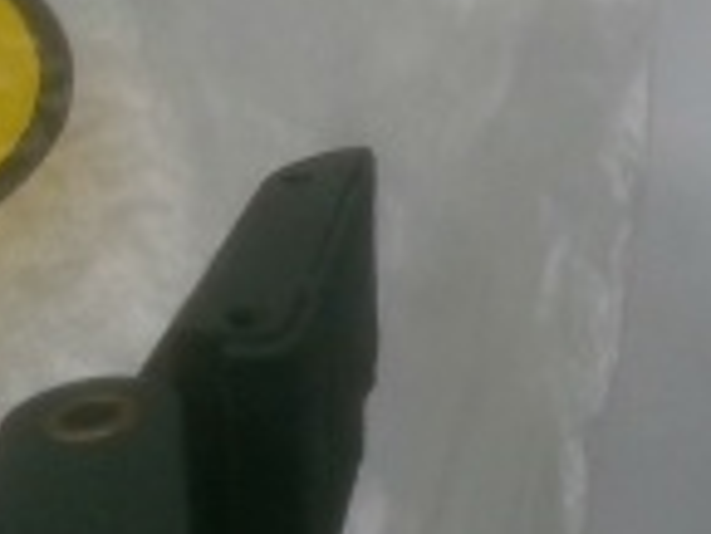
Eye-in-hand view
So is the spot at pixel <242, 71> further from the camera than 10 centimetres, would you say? Yes.
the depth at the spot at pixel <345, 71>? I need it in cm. 23.0
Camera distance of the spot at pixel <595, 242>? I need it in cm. 19.7
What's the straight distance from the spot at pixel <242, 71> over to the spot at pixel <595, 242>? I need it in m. 0.088
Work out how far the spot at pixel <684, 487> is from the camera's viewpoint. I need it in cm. 17.1
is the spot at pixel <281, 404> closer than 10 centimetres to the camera Yes.
